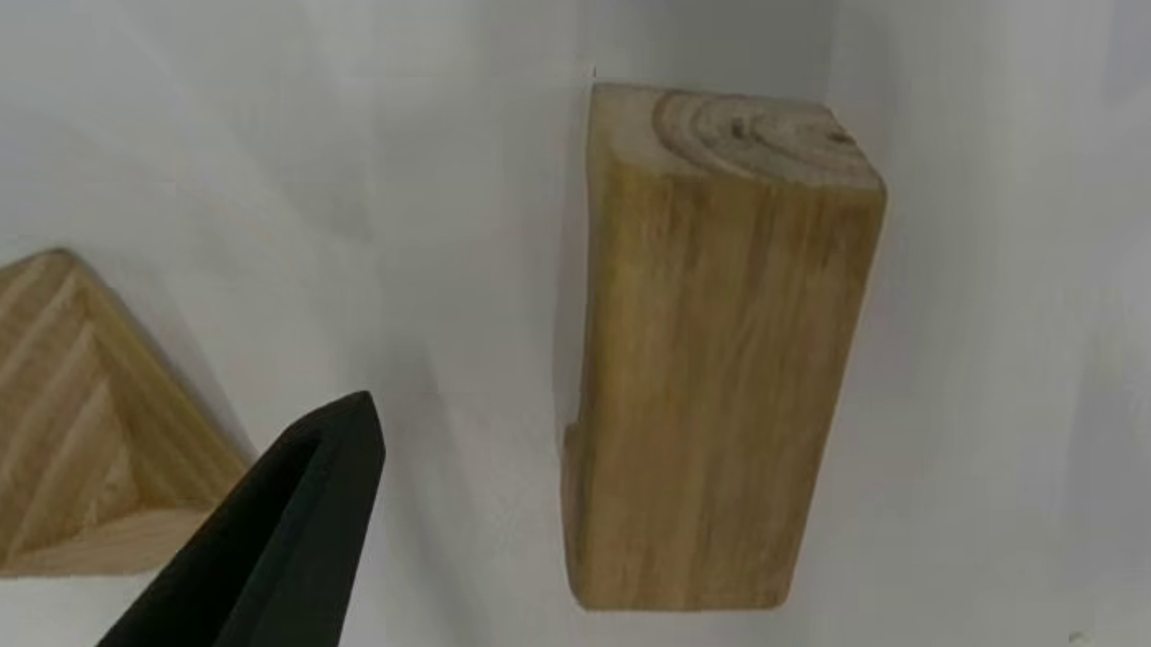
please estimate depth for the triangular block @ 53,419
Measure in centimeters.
approximately 13 centimeters
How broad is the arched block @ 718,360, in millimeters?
approximately 30 millimeters
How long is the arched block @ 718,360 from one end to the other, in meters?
approximately 0.07 meters
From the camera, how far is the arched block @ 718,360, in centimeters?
approximately 12 centimeters
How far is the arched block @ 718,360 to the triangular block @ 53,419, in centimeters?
approximately 8 centimeters
